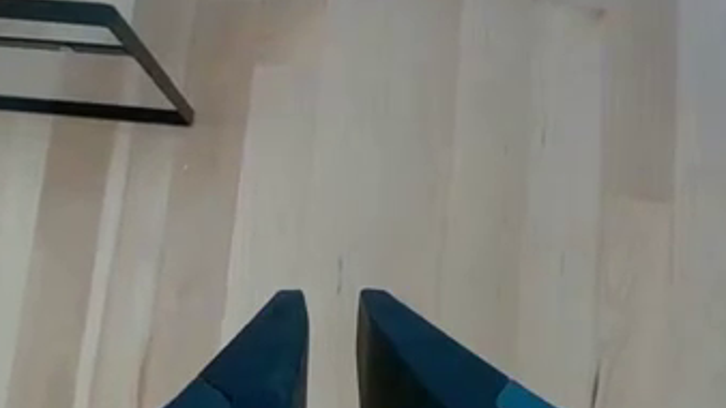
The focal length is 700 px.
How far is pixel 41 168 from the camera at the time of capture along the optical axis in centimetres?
47.0

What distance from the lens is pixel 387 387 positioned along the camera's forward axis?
0.086m

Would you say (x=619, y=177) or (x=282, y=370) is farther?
(x=619, y=177)

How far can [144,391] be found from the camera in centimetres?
44.8

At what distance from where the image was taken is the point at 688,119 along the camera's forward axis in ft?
1.597

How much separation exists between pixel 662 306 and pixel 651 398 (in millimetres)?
57

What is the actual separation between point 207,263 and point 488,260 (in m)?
0.186

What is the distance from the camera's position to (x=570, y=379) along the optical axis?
0.458 metres

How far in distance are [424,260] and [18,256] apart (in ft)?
0.919

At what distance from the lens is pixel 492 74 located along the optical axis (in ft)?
1.605

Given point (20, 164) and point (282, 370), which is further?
point (20, 164)

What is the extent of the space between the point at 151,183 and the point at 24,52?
0.466 feet

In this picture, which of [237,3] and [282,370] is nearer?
[282,370]

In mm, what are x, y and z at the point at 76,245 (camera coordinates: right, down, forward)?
(-200, 29, 462)

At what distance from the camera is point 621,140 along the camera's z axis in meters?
0.483

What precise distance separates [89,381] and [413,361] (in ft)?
1.400

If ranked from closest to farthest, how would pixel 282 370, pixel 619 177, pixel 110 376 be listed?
pixel 282 370
pixel 110 376
pixel 619 177

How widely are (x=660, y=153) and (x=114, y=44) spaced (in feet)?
1.155

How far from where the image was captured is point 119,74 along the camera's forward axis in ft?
1.584

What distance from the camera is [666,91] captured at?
490 mm

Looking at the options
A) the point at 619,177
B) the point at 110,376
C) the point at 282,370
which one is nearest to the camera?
the point at 282,370

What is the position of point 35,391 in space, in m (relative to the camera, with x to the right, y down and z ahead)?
(-0.222, 0.128, 0.446)

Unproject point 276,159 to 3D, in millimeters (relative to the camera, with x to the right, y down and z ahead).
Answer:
(-61, -30, 476)
